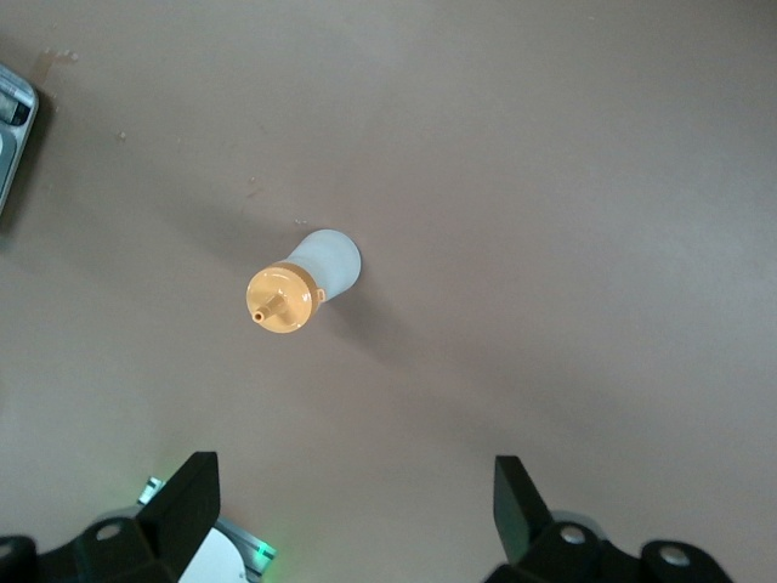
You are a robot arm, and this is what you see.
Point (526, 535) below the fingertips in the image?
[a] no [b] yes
b
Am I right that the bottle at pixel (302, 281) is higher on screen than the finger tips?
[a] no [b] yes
b
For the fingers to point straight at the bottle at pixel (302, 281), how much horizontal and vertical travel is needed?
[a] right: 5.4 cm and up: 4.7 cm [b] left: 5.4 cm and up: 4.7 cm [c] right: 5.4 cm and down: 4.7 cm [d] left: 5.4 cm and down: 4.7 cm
b
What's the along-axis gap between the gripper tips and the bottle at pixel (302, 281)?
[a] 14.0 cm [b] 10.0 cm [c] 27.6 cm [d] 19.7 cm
d
